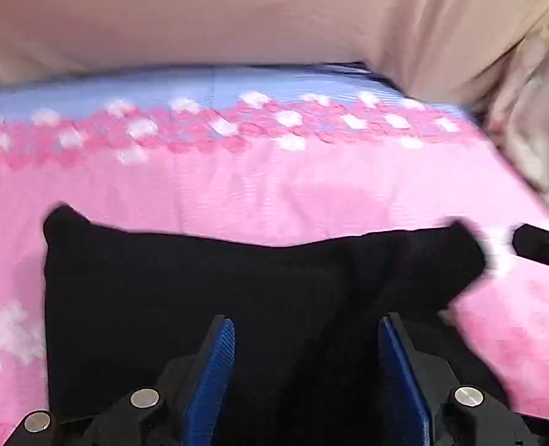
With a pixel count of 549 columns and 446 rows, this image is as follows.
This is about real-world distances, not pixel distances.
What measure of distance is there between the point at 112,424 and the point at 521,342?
1.234 feet

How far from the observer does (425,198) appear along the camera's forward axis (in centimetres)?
44.0

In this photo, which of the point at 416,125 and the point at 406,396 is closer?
the point at 406,396

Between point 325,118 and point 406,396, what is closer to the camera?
point 406,396

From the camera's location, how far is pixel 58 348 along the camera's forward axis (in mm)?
196

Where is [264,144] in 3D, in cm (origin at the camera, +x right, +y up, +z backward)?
(-1.3, 9.5, -45.3)

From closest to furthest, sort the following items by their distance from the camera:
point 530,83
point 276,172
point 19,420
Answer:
point 19,420, point 276,172, point 530,83

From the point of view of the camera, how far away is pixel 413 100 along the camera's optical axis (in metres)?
0.626

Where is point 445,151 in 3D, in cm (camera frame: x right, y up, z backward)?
(26.7, 11.5, -54.0)

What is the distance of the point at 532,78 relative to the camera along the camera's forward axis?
51.5 cm

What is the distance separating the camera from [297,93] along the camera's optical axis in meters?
0.554

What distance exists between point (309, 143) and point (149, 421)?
43.7cm

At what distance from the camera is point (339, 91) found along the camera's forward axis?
0.583 m

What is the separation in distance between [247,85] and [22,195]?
357mm

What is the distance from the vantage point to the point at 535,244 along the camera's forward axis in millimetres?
174

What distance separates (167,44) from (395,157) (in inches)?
13.67

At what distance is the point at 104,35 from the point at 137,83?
0.348 feet

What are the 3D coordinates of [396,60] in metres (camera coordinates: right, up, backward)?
(0.203, 0.279, -0.574)

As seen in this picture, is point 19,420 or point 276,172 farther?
point 276,172

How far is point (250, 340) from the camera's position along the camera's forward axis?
0.229 metres

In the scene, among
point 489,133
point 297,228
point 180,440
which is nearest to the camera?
point 180,440

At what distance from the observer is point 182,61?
1.649 ft

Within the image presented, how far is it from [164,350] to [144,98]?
1.276 ft
